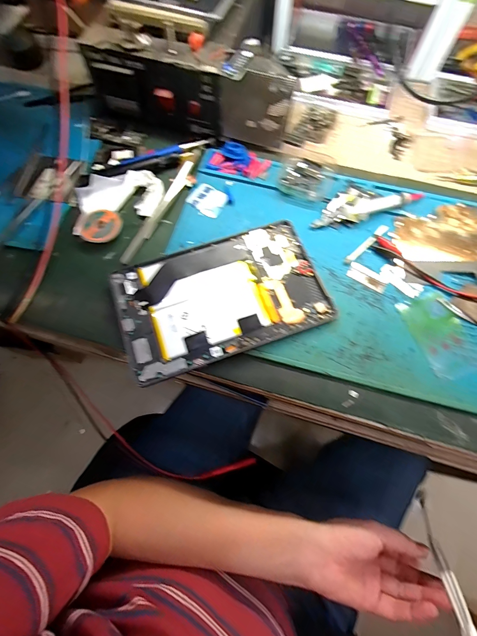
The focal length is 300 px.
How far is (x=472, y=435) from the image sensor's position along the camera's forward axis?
265 millimetres

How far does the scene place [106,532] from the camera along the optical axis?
0.955 feet

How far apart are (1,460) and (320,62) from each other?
4.288 ft

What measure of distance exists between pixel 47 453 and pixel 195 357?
1.00 m

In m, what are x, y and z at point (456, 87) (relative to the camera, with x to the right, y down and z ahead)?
(0.313, -0.329, 0.423)

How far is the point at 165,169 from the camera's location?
1.195ft

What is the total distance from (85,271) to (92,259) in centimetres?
1.5

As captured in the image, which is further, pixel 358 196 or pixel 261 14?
pixel 261 14

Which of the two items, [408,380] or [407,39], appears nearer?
[408,380]

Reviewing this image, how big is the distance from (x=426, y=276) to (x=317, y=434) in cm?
81.2

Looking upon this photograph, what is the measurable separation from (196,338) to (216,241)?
11.7 cm

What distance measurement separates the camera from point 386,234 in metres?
0.34

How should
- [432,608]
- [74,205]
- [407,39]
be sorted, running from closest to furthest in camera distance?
[432,608] → [74,205] → [407,39]

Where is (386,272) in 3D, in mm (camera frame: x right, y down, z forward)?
(161, -50, 322)

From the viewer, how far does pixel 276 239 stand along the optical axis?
33.1 centimetres

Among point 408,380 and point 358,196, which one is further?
point 358,196

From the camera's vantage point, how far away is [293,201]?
0.35m

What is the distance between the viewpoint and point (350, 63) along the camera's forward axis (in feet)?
1.40

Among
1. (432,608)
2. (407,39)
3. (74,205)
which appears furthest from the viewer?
(407,39)

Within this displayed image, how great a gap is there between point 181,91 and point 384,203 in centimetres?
26.4

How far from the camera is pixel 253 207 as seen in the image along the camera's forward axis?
34.8cm

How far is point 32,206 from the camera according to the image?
33.5 centimetres

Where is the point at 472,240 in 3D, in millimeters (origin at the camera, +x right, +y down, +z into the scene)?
(262, -87, 331)
